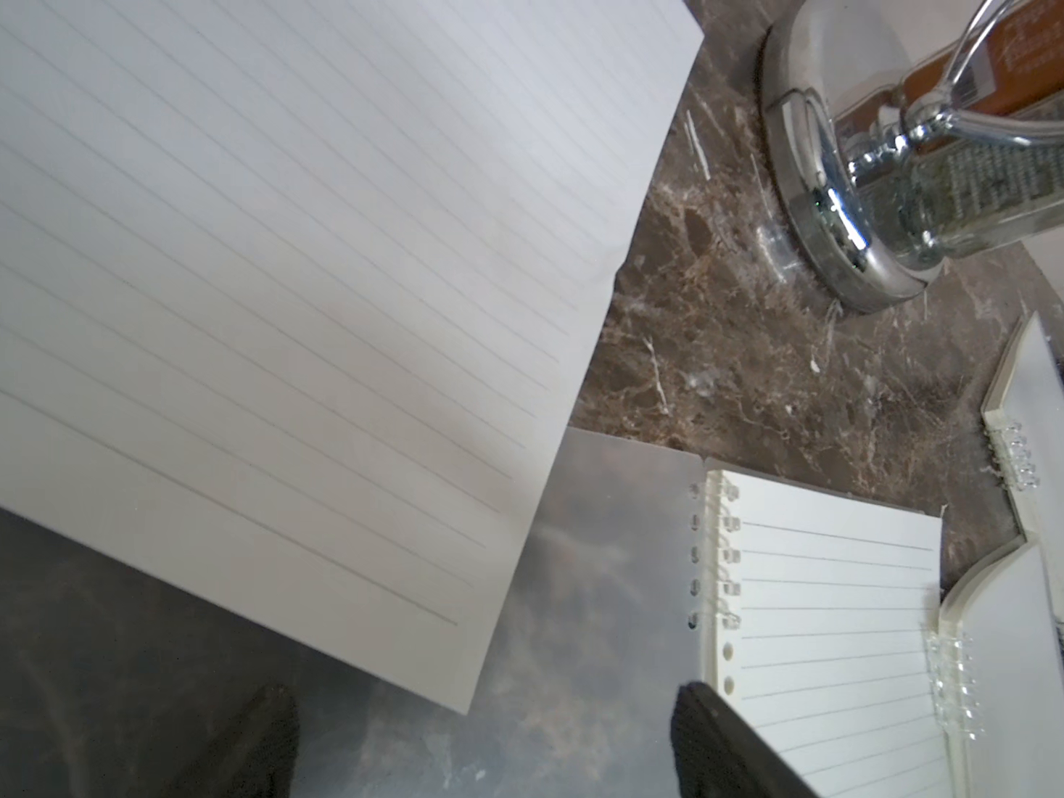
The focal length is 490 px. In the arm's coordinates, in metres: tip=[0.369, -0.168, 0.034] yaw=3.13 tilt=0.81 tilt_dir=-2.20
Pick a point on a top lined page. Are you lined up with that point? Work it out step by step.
Top lined page: pixel (203, 258)
Spot straight below the gripper: (431, 679)
Gap right in the picture ≈ -0.053 m
Gap up in the picture ≈ 0.084 m
Picture right, in the arm's axes = (cos(yaw), sin(yaw)) = (cos(3.13), sin(3.13)) = (-1.000, 0.012)
Picture up, in the arm's axes = (-sin(yaw), cos(yaw)) = (-0.012, -1.000)
Move = gap right × picture right + gap up × picture up = -0.053 × (-1.000, 0.012) + 0.084 × (-0.012, -1.000) = (0.052, -0.085) m
New position = tip + move = (0.369, -0.168) + (0.052, -0.085) = (0.421, -0.253) m
Distance to move = √(0.052² + (-0.085)²) = 0.100 m
Lined up (within 0.02 m)? 0.100 ≥ 0.02, so no
